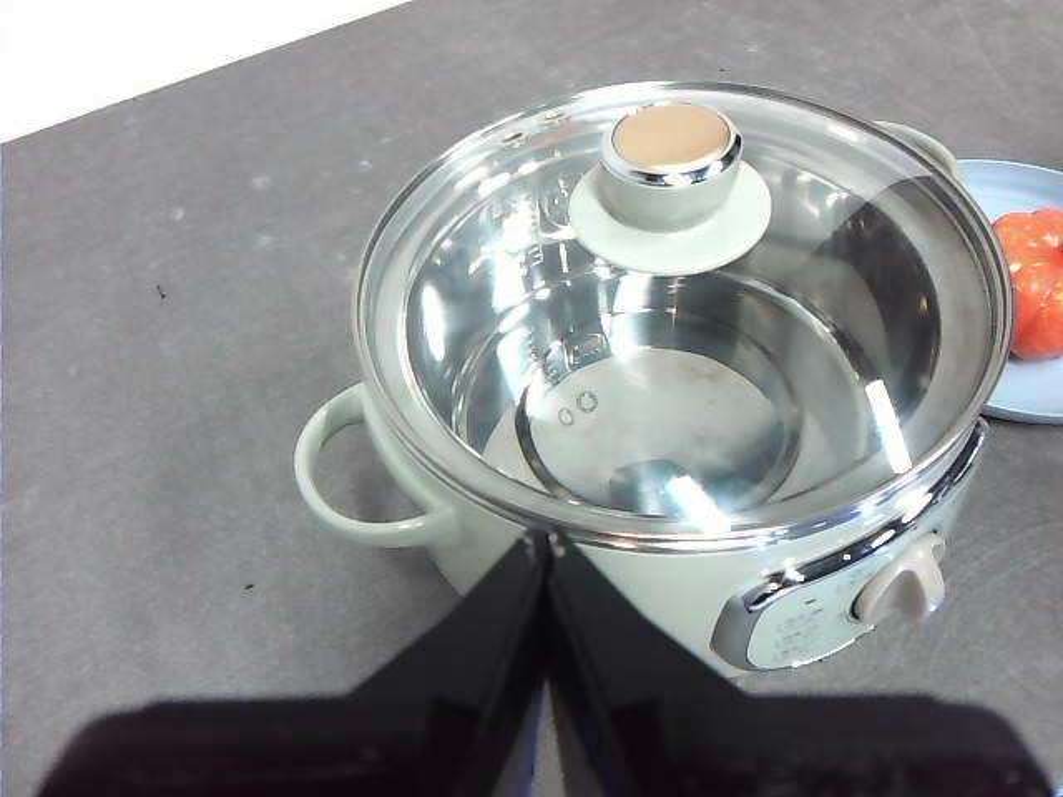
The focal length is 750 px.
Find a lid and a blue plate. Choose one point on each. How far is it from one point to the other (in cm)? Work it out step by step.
Lid: pixel (628, 391), depth ~ 37.7 cm
Blue plate: pixel (1005, 186), depth ~ 48.3 cm
Gap across the image ~ 28.4 cm
Depth gap = 48.3 - 37.7 = 10.6 cm
Distance = sqrt(gap across the image**2 + depth gap**2) = sqrt(28.4**2 + 10.6**2) = 30.3 cm
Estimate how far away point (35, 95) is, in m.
0.640
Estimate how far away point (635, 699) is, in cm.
7.0
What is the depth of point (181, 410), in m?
0.448
